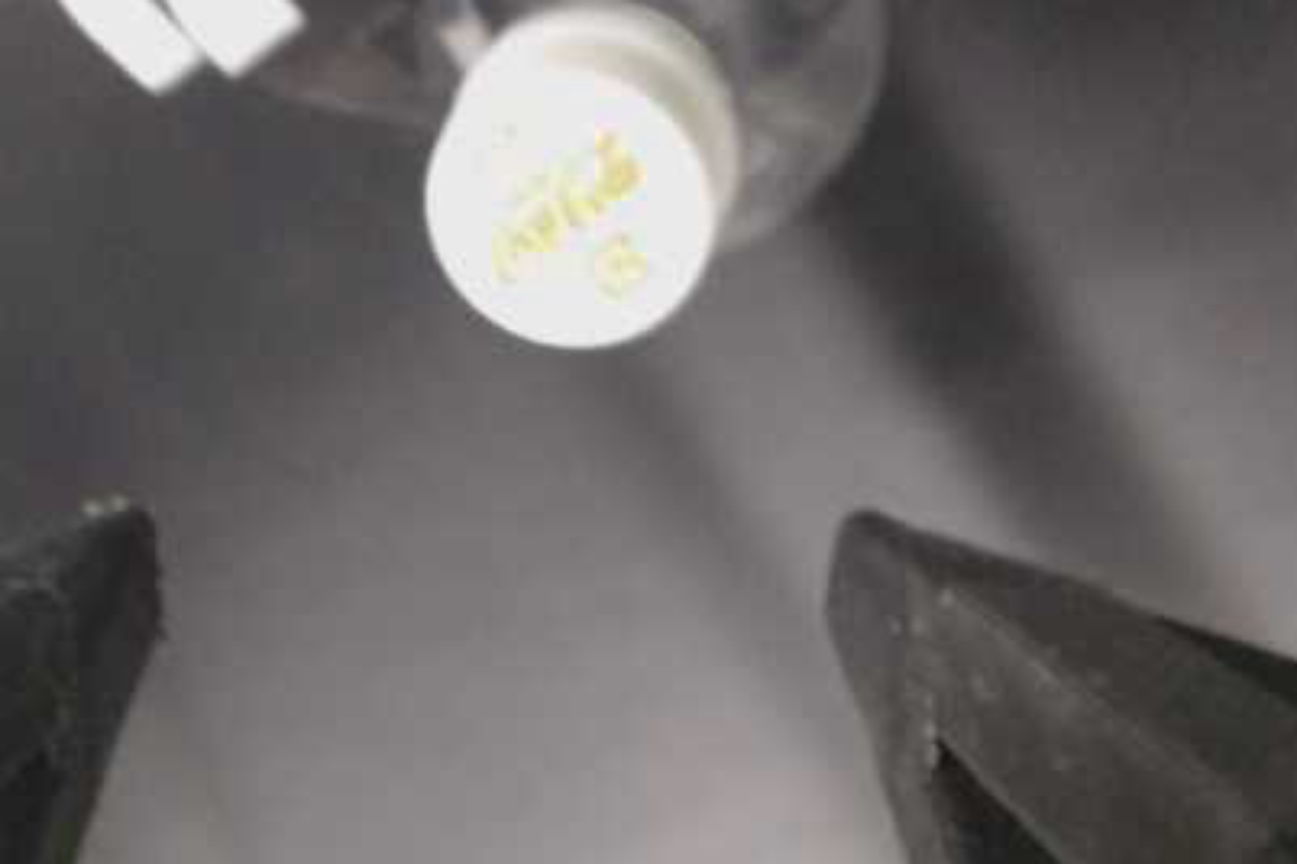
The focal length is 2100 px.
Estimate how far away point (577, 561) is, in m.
0.464
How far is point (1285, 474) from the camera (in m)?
0.426
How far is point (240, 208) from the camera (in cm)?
44.3
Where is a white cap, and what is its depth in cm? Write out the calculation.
Position in the image: (580, 176)
Edges: (519, 336), (649, 11)
Apparent size = √((649 - 519)² + (336 - 11)²) = 350 px
Physical size ≈ 4.0 cm
Depth = focal length · physical size / apparent size = 2100 · 4.0 / 350 = 24.0 cm
